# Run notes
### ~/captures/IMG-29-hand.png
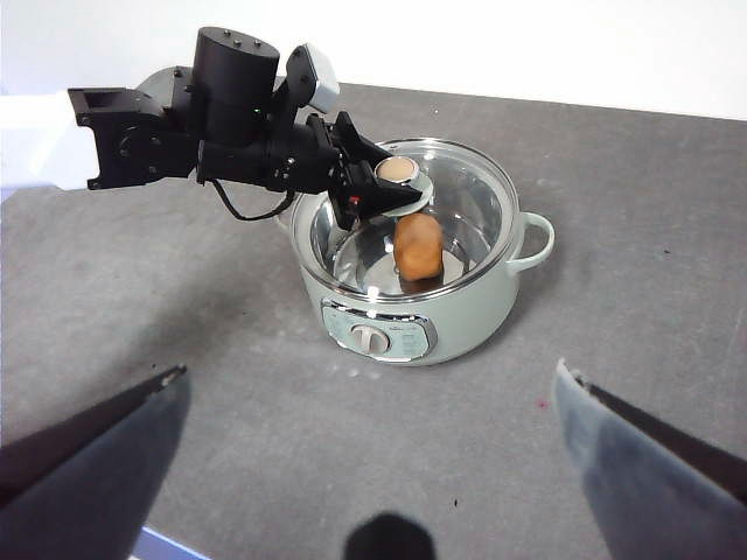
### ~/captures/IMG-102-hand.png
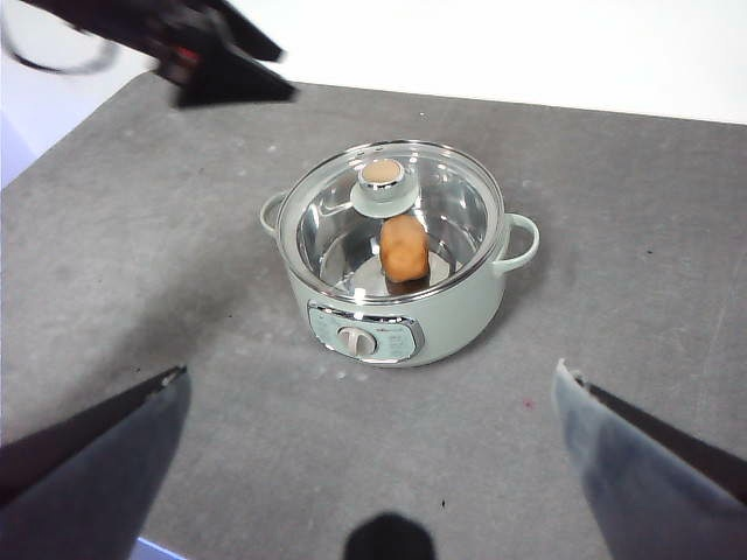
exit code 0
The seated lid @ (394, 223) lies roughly forty-four centimetres from the fingertips.
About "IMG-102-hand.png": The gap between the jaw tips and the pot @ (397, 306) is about thirty-five centimetres.
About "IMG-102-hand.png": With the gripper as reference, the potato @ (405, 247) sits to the right.
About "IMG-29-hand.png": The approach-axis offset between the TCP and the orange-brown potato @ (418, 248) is forty-two centimetres.
